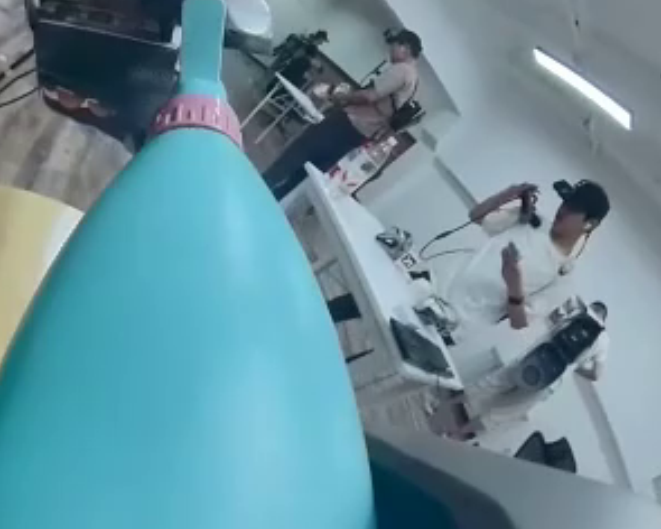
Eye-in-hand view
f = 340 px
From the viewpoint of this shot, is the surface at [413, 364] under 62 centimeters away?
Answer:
no
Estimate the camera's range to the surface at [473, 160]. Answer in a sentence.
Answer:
The distance from the camera to the surface at [473, 160] is 653.9 centimeters.
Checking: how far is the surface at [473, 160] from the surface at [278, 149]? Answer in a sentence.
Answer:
A string stretched from the surface at [473, 160] to the surface at [278, 149] would measure 364.9 centimeters.
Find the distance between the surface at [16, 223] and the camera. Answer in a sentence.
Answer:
In this image, the depth of the surface at [16, 223] is roughly 35.1 centimeters.
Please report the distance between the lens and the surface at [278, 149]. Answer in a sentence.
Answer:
The surface at [278, 149] is at a depth of 534.8 centimeters.
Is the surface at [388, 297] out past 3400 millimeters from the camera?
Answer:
no
